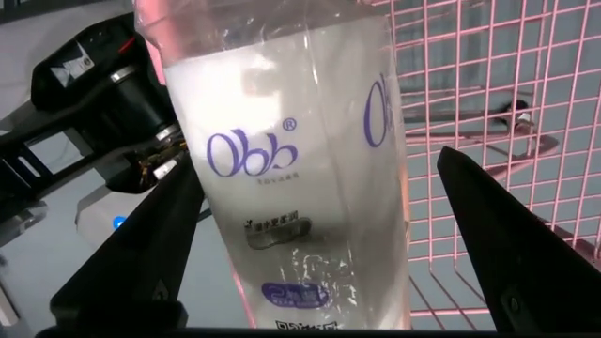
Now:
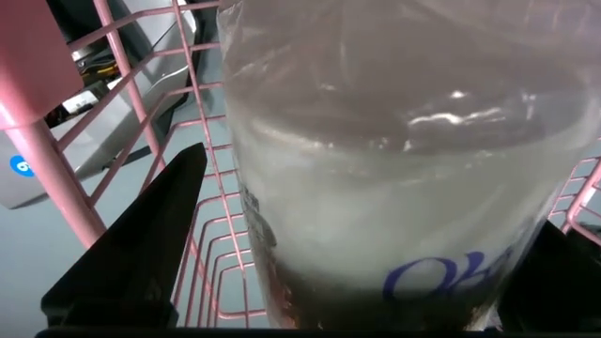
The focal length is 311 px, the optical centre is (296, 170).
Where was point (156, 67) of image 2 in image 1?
hidden
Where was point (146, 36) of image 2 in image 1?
hidden
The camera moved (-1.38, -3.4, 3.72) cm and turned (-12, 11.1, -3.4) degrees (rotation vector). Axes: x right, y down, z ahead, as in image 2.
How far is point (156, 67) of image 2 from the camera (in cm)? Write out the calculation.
In image 1: hidden, so can't triangulate
Estimated depth ≈ 58.5 cm
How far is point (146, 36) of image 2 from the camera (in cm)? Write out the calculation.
In image 1: hidden, so can't triangulate
Estimated depth ≈ 55.2 cm
